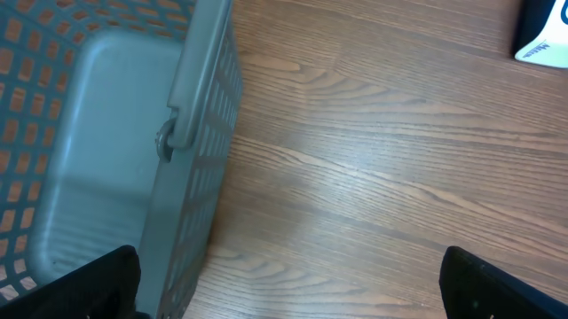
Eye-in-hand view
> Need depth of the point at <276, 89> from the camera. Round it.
It's about 42 cm away.
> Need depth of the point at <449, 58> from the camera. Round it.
It's about 41 cm away.
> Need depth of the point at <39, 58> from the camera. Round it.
It's about 35 cm away.
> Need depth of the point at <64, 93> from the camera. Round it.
It's about 40 cm away.
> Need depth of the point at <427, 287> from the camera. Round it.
It's about 40 cm away.
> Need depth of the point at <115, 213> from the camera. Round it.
It's about 41 cm away.
